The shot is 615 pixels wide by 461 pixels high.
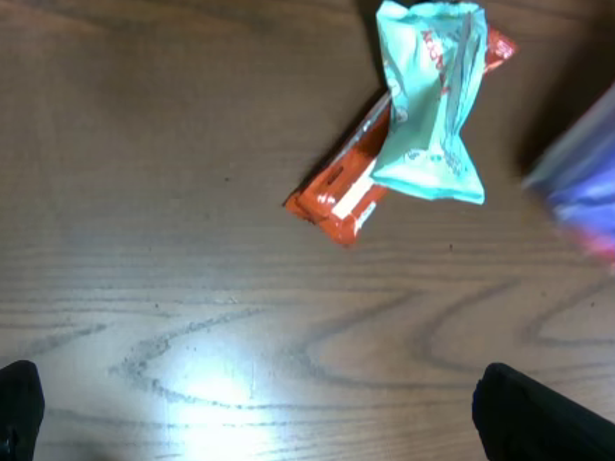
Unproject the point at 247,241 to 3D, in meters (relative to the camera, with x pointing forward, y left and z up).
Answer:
(0.302, 0.041, -0.007)

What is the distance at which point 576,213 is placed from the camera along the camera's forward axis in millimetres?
321

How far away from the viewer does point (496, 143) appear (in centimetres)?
34.9

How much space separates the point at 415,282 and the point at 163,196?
0.625 ft

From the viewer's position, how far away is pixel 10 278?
0.849ft

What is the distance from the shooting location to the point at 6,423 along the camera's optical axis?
0.267ft

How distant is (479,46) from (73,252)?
27.6 cm

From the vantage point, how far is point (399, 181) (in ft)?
0.904

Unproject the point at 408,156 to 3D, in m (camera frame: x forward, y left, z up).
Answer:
(0.267, -0.056, 0.042)

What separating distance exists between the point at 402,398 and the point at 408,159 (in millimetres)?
190

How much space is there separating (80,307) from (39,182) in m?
0.081

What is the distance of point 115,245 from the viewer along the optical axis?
10.85 inches

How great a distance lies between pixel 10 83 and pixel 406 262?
0.930 feet

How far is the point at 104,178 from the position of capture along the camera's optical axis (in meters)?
0.268

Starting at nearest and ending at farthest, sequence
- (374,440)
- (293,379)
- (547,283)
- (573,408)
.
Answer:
(573,408) → (293,379) → (374,440) → (547,283)

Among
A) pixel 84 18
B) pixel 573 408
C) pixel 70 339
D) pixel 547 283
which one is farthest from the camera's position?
pixel 547 283

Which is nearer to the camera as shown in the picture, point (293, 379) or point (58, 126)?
point (58, 126)

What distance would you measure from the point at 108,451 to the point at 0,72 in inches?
9.82

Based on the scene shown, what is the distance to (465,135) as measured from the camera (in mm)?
341

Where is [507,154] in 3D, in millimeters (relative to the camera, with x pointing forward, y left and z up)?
(353, -147, 56)

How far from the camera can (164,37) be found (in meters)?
0.269

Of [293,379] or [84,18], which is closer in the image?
[84,18]

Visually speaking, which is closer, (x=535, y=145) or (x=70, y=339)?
(x=70, y=339)
